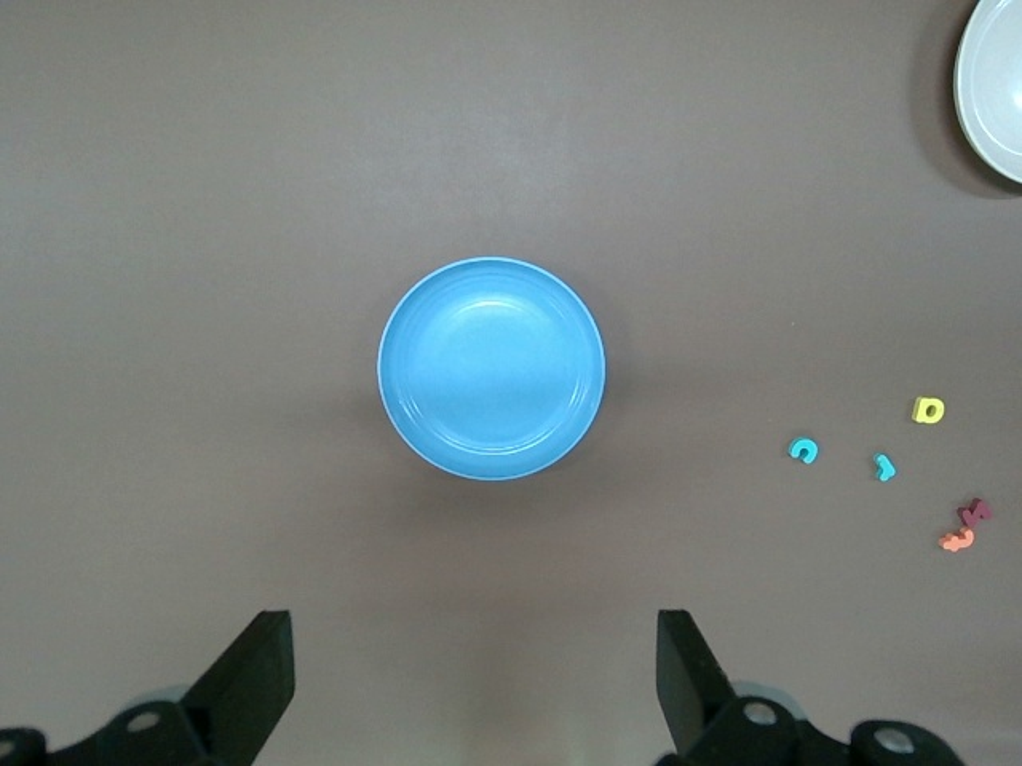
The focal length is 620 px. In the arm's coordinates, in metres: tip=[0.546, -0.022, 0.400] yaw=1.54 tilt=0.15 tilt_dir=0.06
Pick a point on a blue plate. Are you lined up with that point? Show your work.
Blue plate: at (491, 371)
Going straight down, the gripper lands at: (497, 355)
Error right in the picture ~ -0.007 m
Error up in the picture ~ -0.014 m
Picture right, in the arm's axes = (cos(yaw), sin(yaw)) = (cos(1.54), sin(1.54)) = (0.031, 1.000)
Picture up, in the arm's axes = (-sin(yaw), cos(yaw)) = (-1.000, 0.031)
Move = error right * picture right + error up * picture up = -0.007 * (0.031, 1.000) + (-0.014) * (-1.000, 0.031) = (0.014, -0.007) m
New position = tip + move = (0.546, -0.022) + (0.014, -0.007) = (0.560, -0.029) m
Distance to move = sqrt(0.014**2 + (-0.007)**2) = 0.016 m
Lined up (within 0.02 m)? 0.016 < 0.02, so yes
